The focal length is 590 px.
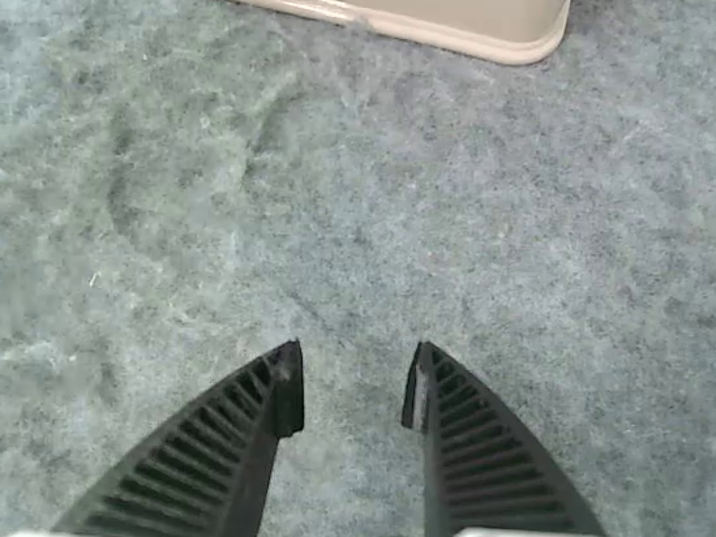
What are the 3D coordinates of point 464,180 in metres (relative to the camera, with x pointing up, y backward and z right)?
(0.028, -0.192, 0.034)

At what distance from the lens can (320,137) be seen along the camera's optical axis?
0.647 feet

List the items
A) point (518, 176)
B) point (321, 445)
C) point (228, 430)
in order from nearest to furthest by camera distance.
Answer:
point (228, 430)
point (321, 445)
point (518, 176)

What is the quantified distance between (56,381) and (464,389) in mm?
119

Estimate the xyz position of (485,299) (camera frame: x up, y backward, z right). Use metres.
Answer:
(-0.009, -0.178, 0.038)

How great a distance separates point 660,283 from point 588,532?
118 millimetres

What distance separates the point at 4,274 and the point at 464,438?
0.495 feet

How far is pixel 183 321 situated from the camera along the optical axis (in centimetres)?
17.4

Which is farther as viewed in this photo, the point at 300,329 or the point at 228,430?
the point at 300,329

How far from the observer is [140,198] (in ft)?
0.619

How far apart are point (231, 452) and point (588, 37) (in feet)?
0.630

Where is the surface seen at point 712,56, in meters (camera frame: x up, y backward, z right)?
(0.074, -0.211, 0.123)

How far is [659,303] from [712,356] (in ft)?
0.065

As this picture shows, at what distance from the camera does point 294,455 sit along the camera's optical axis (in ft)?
0.527

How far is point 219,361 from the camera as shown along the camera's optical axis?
0.169 metres

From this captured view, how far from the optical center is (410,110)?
202 mm

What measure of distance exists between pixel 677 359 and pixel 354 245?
0.320 ft

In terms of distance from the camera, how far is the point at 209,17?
21.6 centimetres

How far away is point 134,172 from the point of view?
0.192 metres

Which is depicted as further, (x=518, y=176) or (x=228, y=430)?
(x=518, y=176)

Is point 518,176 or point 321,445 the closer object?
point 321,445

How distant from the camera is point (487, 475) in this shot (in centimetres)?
9.4

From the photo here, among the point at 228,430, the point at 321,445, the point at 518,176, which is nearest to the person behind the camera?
the point at 228,430
